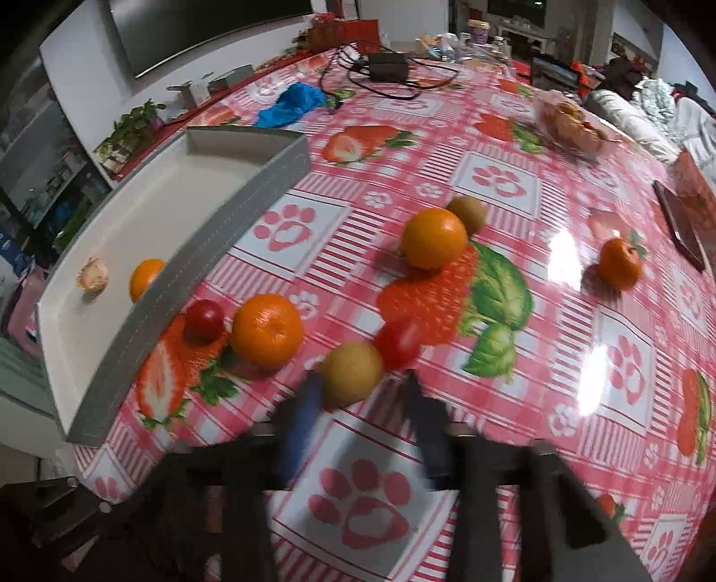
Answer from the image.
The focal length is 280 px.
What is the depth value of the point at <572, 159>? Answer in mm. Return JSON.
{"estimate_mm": 212}
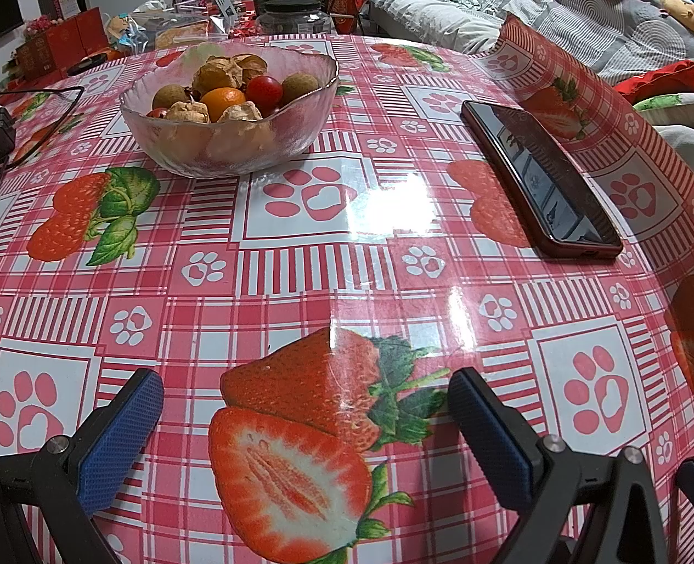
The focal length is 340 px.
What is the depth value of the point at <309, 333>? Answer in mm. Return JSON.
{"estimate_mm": 127}
